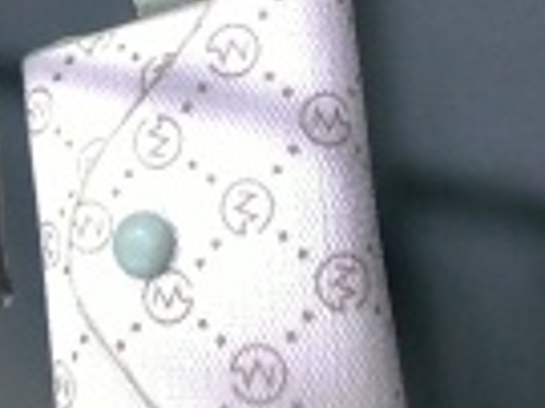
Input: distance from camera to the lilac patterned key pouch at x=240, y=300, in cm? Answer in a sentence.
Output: The range from the camera to the lilac patterned key pouch at x=240, y=300 is 12 cm.
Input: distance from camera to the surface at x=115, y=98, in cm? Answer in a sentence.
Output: The range from the camera to the surface at x=115, y=98 is 13 cm.
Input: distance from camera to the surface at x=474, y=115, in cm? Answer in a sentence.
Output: The range from the camera to the surface at x=474, y=115 is 15 cm.
